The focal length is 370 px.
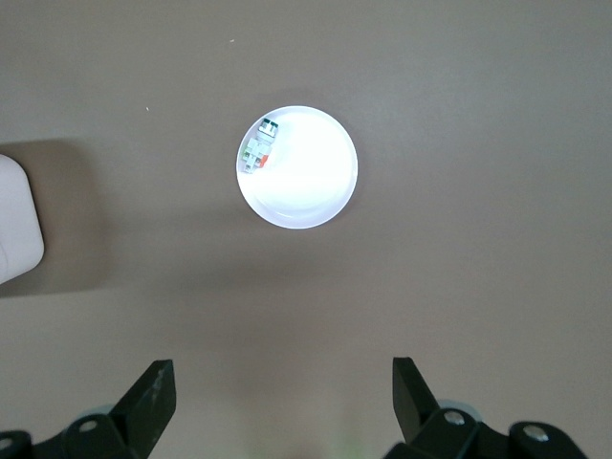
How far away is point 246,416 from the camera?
0.67m

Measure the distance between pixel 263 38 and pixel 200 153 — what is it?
0.20m

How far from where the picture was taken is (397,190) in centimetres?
57.5

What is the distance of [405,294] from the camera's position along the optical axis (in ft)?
1.99

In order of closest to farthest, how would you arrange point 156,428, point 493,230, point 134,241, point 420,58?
1. point 156,428
2. point 420,58
3. point 493,230
4. point 134,241

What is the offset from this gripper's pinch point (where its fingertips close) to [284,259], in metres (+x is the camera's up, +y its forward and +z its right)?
(0.013, 0.443, -0.028)

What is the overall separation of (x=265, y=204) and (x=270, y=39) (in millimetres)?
244

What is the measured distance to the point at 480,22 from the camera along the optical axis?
52.2 centimetres

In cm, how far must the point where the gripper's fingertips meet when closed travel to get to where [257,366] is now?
52.1

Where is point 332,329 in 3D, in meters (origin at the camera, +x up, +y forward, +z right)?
(-0.166, 0.626, 0.041)

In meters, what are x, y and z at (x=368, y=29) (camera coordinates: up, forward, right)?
(0.293, 0.533, 0.088)

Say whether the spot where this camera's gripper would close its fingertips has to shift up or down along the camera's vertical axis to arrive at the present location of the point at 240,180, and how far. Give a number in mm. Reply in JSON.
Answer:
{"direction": "up", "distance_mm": 138}

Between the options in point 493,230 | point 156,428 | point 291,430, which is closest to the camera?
point 156,428

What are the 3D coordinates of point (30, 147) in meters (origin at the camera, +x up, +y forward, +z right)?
(0.136, 0.597, -0.453)

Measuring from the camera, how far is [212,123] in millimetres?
572

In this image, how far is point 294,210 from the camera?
1.927ft

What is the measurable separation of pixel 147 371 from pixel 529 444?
12.9cm

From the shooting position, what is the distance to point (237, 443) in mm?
681

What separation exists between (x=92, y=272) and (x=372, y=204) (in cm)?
48.8

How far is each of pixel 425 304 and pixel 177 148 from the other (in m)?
0.47

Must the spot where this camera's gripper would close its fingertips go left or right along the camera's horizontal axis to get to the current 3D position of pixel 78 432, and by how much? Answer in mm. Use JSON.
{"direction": "left", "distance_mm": 52}

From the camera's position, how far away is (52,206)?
24.15 inches

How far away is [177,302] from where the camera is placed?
2.077 ft

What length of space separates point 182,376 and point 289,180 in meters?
0.40

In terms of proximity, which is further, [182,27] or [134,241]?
[134,241]

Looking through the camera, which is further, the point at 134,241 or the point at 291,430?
the point at 291,430

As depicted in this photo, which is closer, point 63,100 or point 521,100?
point 521,100
